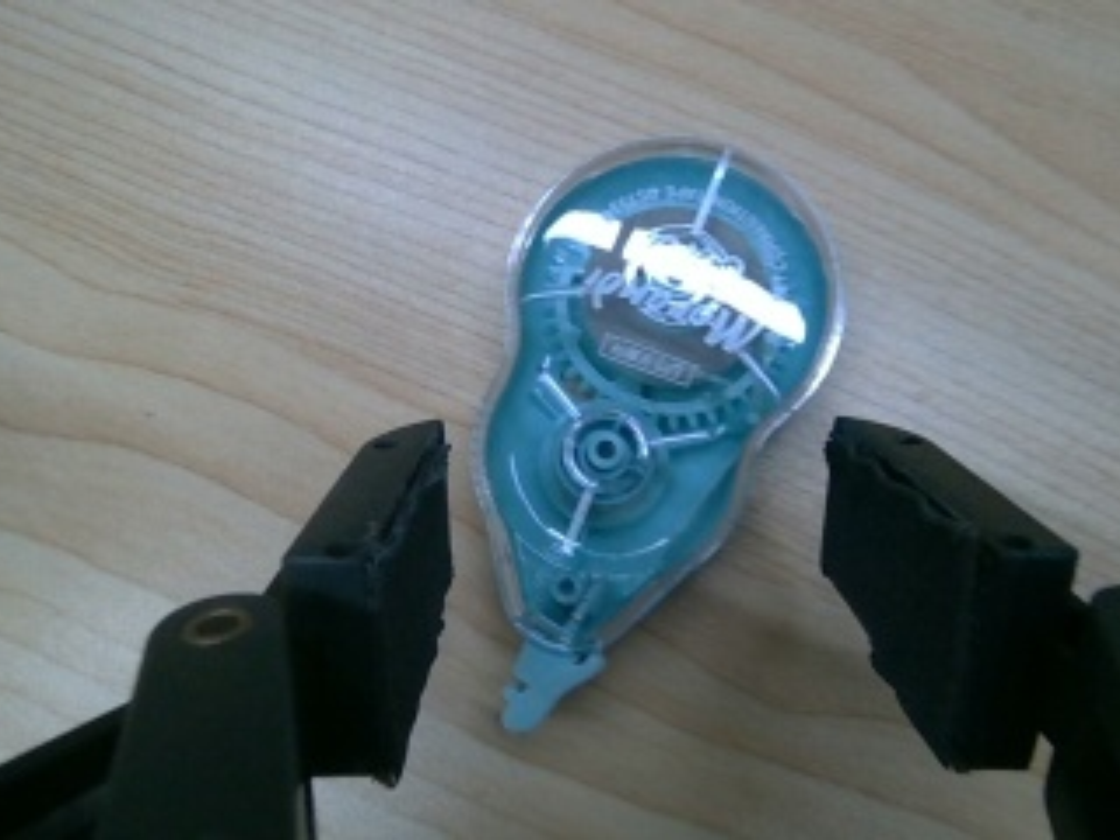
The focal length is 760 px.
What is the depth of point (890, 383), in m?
0.127
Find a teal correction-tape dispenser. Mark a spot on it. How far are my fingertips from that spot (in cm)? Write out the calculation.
Where the fingertips would meet: pixel (633, 463), depth ≈ 11.2 cm
Teal correction-tape dispenser: pixel (673, 292), depth ≈ 11.5 cm
Ahead = object depth - fingertip depth = 11.5 - 11.2 = 0.3 cm
Right of the fingertips ≈ 0.6 cm
Down from the fingertips ≈ -2.6 cm
Straight-line distance = √(ahead² + right² + down²) = √(0.3² + 0.6² + (-2.6)²) = 2.7 cm
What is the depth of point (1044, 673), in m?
0.069
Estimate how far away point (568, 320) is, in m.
0.116
